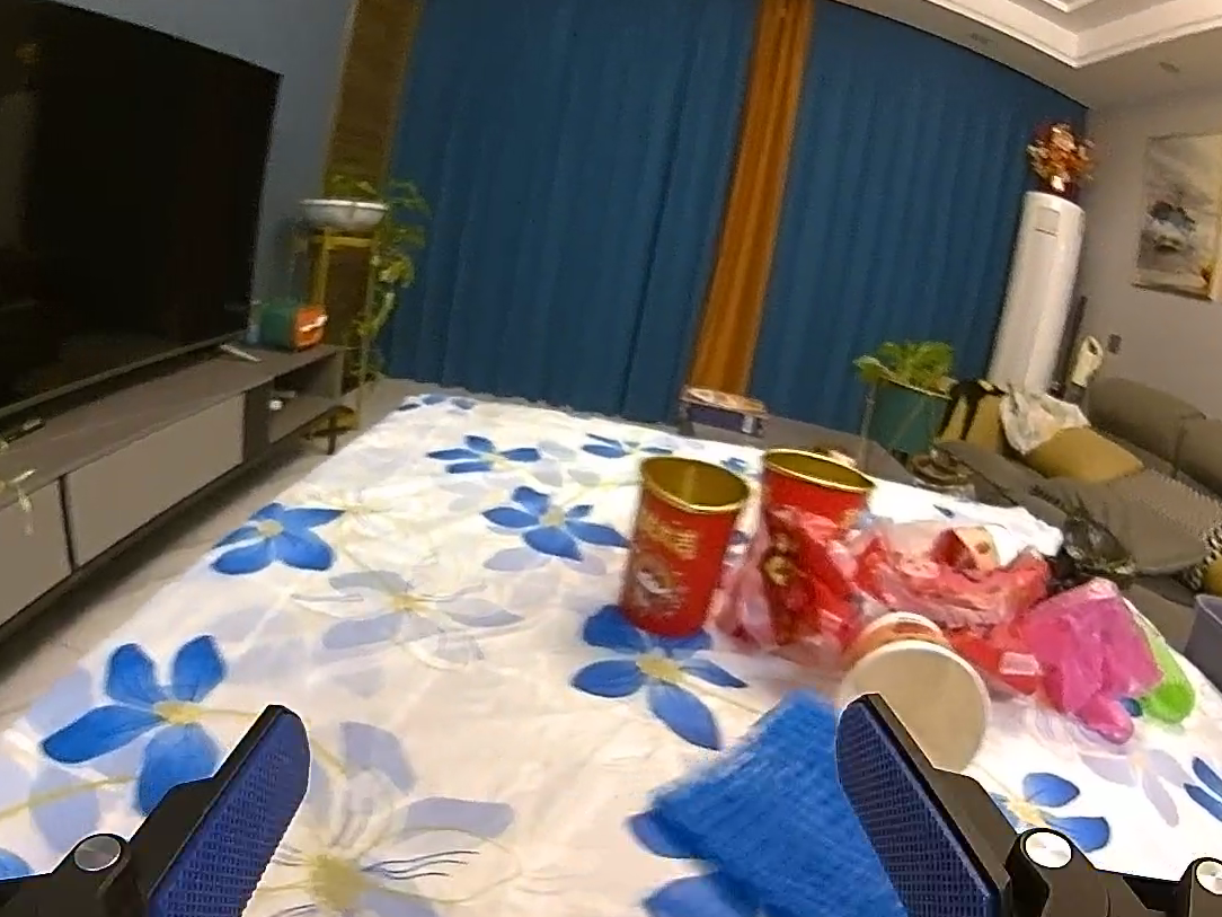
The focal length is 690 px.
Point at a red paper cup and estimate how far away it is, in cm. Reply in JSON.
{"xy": [660, 582], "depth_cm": 35.8}
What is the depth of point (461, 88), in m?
2.945
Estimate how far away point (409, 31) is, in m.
2.829
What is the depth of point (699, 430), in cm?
186.9
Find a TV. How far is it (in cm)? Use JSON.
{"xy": [40, 185], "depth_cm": 92.6}
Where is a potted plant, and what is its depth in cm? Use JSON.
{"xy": [904, 378], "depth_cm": 149.4}
